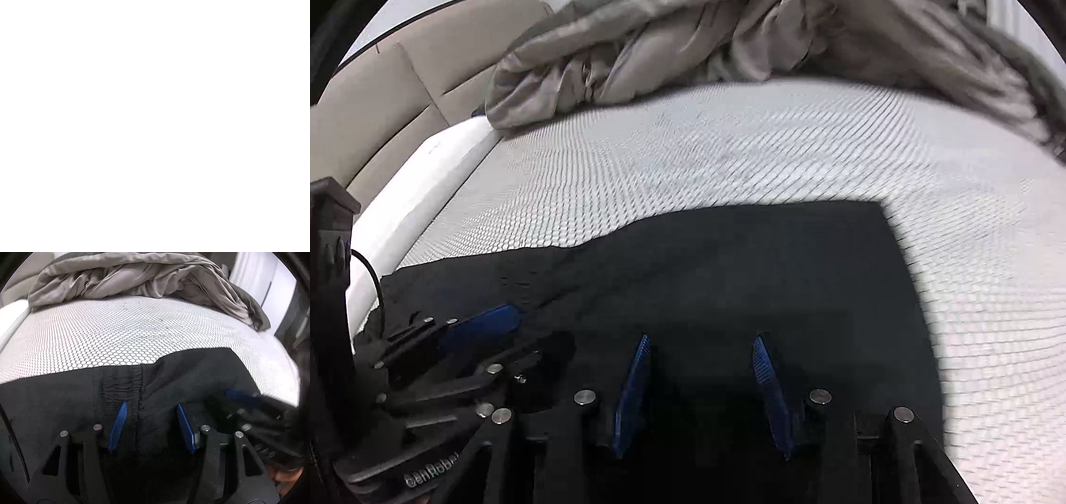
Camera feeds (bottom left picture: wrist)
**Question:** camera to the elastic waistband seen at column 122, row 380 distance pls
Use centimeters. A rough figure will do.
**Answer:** 15 cm

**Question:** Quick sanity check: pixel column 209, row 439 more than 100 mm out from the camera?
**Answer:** no

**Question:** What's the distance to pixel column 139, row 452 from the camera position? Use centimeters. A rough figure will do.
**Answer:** 10 cm

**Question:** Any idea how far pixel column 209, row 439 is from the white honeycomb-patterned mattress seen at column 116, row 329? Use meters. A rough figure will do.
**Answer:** 0.26 m

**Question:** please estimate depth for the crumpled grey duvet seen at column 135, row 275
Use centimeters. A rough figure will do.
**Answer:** 35 cm

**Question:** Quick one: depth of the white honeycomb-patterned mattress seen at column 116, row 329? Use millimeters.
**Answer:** 245 mm

